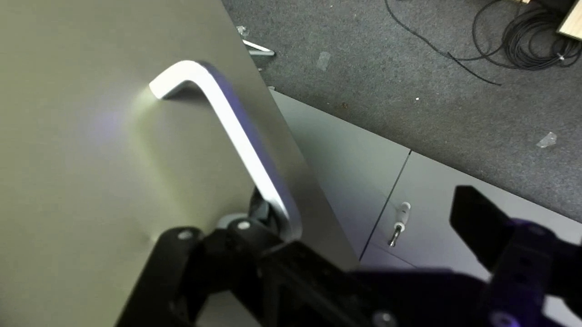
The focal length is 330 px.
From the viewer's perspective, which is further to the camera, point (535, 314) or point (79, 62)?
point (79, 62)

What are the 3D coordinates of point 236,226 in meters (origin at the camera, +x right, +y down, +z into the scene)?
(-0.020, 0.022, 0.118)

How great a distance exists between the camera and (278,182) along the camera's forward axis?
143 millimetres

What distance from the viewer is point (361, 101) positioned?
131.9 cm

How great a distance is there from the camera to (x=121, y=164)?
14.2 centimetres

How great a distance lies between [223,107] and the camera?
140 millimetres

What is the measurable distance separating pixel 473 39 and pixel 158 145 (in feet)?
4.121

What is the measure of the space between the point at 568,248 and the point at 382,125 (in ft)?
4.051

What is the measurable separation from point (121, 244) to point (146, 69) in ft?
0.282

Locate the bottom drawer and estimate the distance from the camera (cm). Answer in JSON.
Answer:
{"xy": [91, 159], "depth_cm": 13.7}

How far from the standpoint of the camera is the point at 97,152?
13.9 centimetres

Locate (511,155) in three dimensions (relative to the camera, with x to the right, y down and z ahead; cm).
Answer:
(76.5, -3.3, 117.1)

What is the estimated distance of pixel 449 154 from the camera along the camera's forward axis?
124.3cm

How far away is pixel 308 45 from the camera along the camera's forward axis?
1.353 meters

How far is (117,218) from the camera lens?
13.4 cm

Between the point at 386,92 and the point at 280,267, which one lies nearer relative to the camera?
the point at 280,267

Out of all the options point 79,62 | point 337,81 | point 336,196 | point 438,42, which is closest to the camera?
point 79,62

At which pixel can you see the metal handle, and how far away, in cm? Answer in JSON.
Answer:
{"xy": [238, 132], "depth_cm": 14.0}

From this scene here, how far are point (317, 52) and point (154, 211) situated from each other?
1301 millimetres
